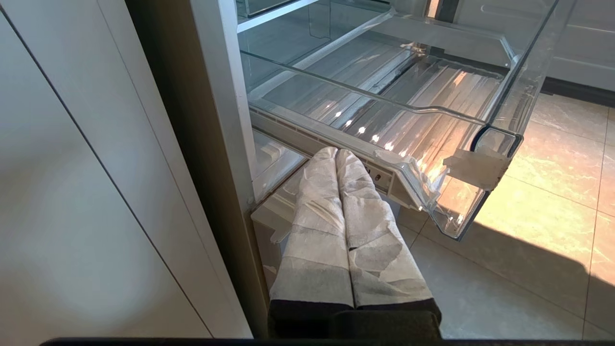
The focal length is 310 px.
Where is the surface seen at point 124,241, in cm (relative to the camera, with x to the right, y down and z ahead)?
(-17.5, 6.6, 30.9)

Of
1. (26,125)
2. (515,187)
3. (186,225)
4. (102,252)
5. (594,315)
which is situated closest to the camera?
(26,125)

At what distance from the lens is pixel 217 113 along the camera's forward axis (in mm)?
307

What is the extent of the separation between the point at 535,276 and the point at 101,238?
4.846 ft

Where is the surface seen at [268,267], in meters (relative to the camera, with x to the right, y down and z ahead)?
(-0.054, 0.144, 0.482)

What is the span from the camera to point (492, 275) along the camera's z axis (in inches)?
48.01

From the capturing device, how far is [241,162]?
375 millimetres

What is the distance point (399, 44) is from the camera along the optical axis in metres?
0.687

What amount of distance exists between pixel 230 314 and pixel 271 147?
0.337 metres

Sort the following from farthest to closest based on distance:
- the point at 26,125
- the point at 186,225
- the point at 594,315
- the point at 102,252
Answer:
1. the point at 594,315
2. the point at 186,225
3. the point at 102,252
4. the point at 26,125

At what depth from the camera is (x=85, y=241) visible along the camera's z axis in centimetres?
27.5

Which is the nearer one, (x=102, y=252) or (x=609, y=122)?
(x=102, y=252)

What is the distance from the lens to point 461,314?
1.110 metres

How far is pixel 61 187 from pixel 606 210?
80.81 inches

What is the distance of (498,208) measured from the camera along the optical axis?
4.801 ft

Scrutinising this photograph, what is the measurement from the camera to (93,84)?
0.223m

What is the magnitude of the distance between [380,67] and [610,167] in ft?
6.037

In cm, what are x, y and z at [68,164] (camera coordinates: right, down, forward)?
(-17.5, -0.7, 23.6)

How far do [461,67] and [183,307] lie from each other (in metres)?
0.689

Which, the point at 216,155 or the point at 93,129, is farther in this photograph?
the point at 216,155

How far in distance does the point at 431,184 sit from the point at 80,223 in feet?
1.061

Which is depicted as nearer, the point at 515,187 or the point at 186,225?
the point at 186,225

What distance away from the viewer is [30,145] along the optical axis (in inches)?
8.34
